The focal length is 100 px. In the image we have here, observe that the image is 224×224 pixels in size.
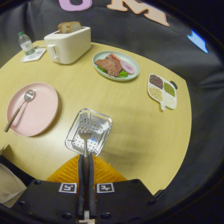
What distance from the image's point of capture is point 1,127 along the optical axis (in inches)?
8.27

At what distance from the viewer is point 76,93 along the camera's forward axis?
1.086ft

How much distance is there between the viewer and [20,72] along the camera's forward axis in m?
0.309

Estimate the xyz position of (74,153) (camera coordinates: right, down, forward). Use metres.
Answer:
(-0.105, 0.141, 0.260)

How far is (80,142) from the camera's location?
0.845 feet

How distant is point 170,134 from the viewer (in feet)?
1.167

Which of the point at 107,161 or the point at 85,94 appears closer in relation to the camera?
the point at 107,161

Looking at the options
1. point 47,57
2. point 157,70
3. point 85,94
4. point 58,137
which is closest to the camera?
point 58,137

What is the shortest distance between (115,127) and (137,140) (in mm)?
89

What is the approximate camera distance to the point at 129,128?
32.6 centimetres

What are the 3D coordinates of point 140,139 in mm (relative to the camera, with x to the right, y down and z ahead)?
(98, 101, 321)

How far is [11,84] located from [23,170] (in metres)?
0.434

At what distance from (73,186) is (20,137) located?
32.8 centimetres

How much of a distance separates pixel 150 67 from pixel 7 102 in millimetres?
707

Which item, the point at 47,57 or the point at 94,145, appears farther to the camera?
the point at 47,57

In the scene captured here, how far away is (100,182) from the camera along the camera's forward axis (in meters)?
0.071

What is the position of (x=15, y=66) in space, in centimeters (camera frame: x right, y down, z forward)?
(-50.6, -31.2, 31.3)

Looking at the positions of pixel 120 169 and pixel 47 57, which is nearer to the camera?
pixel 120 169

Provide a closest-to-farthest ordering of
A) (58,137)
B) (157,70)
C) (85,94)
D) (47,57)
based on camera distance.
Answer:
(58,137) → (85,94) → (47,57) → (157,70)

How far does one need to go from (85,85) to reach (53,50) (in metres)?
0.221

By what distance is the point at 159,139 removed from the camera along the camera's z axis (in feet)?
1.104

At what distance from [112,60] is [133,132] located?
32.9cm

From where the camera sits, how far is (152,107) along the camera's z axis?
0.377 meters
